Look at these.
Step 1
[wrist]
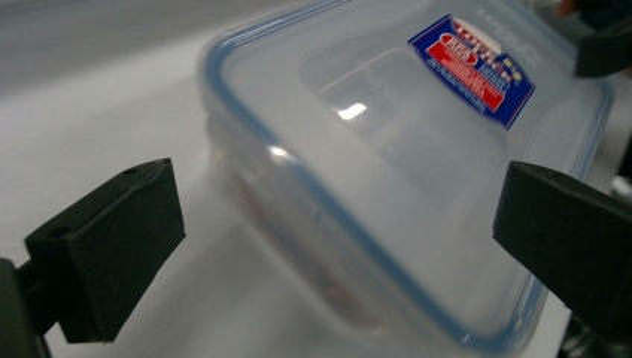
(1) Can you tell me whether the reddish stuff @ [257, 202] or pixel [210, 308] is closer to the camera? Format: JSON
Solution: {"result": "pixel [210, 308]"}
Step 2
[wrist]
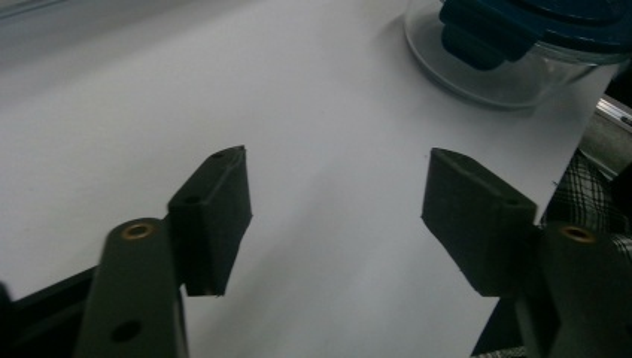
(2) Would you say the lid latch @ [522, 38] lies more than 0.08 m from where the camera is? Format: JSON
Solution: {"result": true}
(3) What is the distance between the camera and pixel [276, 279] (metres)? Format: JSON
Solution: {"result_m": 0.140}
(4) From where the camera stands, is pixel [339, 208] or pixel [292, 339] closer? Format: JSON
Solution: {"result": "pixel [292, 339]"}
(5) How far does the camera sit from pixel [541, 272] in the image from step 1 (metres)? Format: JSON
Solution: {"result_m": 0.079}
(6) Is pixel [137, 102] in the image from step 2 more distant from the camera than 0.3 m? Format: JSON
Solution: {"result": false}
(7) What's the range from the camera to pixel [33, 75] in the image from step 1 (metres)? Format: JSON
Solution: {"result_m": 0.145}
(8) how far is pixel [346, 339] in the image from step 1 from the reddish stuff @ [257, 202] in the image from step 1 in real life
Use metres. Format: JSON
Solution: {"result_m": 0.072}
